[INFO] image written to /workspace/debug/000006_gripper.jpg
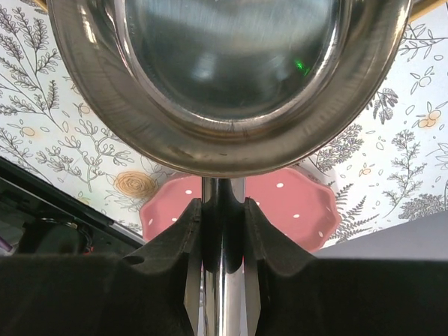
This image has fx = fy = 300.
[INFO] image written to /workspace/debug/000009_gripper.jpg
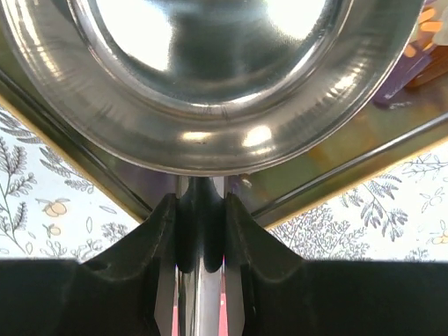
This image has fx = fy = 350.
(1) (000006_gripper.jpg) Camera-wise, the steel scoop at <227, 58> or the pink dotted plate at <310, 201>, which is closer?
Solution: the steel scoop
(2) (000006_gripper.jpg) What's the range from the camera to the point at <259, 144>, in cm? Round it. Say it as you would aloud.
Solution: twelve centimetres
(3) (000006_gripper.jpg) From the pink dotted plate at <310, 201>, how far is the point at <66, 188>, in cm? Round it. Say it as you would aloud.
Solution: twenty-four centimetres
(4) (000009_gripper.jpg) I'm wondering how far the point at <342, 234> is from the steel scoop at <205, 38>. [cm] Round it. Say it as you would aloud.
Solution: eighteen centimetres
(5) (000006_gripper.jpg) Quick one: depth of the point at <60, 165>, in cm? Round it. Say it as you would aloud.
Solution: twenty-six centimetres
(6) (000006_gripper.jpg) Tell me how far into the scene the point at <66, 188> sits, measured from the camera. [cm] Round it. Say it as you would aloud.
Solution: twenty-eight centimetres
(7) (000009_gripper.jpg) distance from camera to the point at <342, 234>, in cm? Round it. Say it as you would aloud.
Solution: twenty-four centimetres
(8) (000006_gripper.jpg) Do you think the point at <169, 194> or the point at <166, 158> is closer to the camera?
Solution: the point at <166, 158>
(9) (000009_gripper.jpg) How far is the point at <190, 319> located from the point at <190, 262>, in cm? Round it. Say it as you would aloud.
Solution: two centimetres
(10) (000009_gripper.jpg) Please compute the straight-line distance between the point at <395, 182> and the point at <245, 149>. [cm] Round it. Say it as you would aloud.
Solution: fourteen centimetres
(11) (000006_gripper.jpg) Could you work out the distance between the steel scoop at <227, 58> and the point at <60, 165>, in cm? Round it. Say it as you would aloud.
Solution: twenty-one centimetres
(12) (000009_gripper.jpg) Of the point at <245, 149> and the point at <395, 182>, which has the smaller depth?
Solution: the point at <245, 149>
